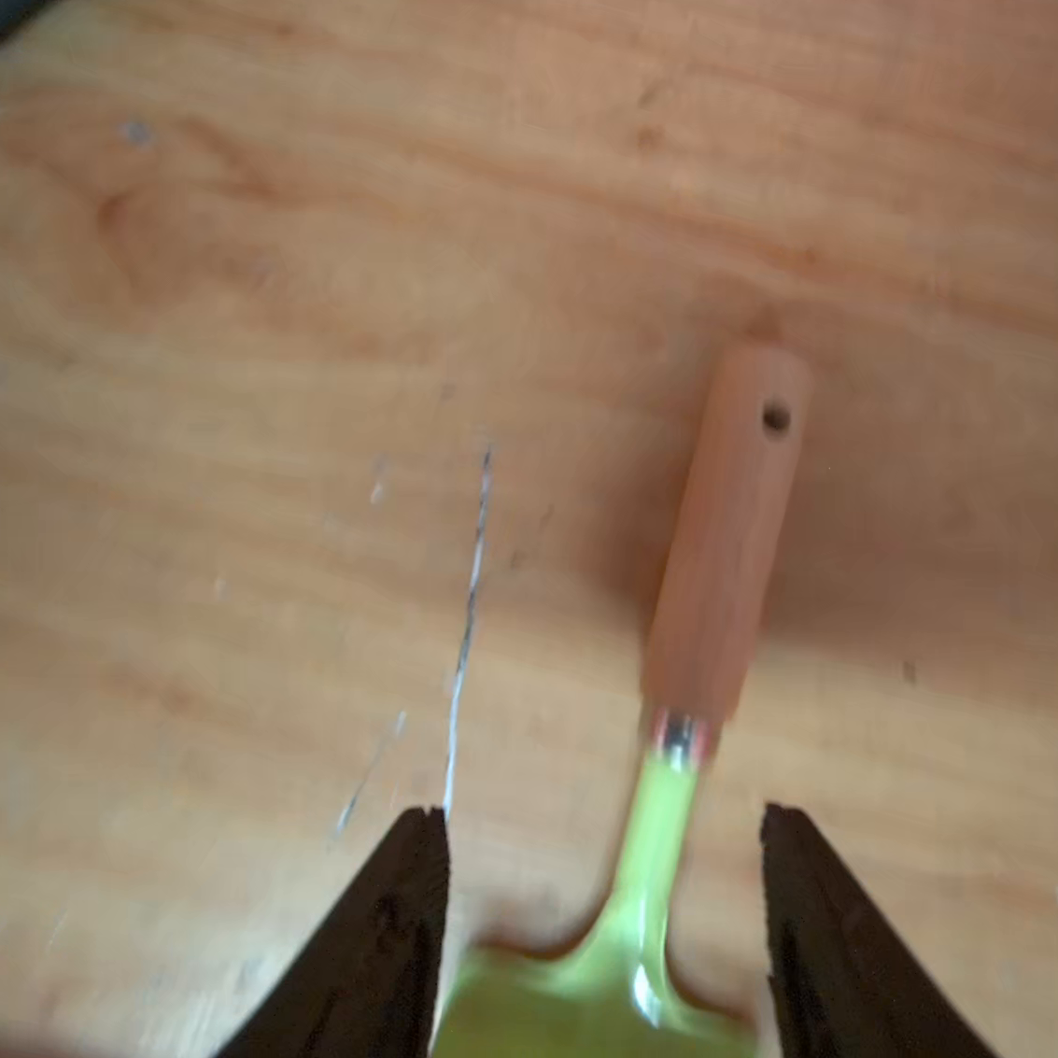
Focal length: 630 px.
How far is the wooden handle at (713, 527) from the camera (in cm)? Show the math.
Actual size ≈ 2.3 cm
Edges: (677, 519), (776, 543)
Size in pixels = √((776 - 677)² + (543 - 519)²) = 102 px
Distance from the camera = focal length × actual size / size in pixels = 630 × 2.3 / 102 = 14.2 cm
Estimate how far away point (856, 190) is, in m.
0.168
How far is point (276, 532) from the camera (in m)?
0.157
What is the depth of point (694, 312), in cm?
16.4
